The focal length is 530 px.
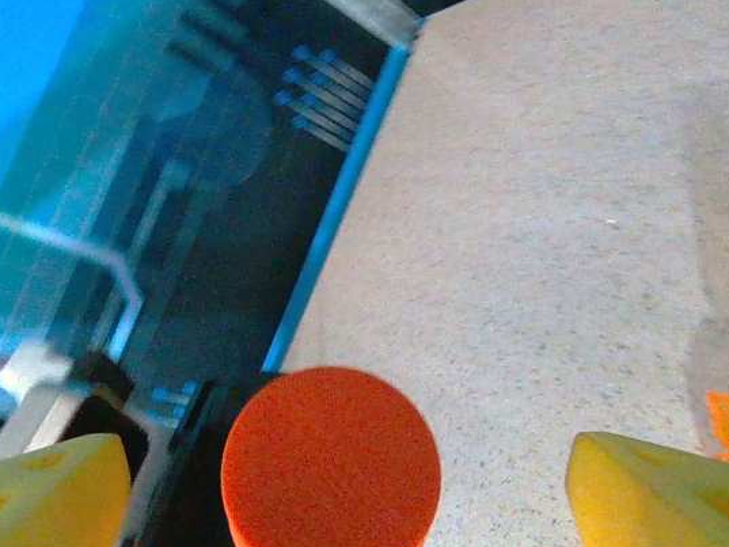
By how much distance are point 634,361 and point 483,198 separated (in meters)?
0.23

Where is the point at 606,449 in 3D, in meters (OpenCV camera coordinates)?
(0.037, 0.027, 0.084)

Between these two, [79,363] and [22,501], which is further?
[79,363]

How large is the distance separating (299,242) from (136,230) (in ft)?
0.80

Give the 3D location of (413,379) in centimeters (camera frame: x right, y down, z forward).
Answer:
(4.7, 10.4, 52.8)

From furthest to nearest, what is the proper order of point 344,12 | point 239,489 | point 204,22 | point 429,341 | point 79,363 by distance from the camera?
point 344,12
point 204,22
point 429,341
point 79,363
point 239,489

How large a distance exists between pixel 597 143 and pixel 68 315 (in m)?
0.64

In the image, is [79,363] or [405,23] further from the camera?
[405,23]

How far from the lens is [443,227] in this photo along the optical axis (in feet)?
1.89

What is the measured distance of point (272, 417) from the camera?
0.416 ft

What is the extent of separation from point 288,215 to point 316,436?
709mm

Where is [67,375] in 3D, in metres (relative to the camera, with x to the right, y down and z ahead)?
(-0.100, 0.034, 0.174)

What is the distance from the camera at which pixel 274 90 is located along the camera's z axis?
0.77 metres

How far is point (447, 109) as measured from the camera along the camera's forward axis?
65.2cm

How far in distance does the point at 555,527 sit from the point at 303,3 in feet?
2.42

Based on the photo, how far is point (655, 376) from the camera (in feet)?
1.15

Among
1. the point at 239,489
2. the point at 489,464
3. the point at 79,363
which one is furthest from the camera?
the point at 489,464

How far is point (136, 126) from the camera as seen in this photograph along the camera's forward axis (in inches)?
26.85

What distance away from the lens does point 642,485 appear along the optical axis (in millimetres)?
74

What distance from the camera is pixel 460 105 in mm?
633

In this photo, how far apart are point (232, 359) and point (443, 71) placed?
1.665ft

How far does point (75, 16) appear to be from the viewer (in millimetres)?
629

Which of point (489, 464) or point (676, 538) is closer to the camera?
point (676, 538)
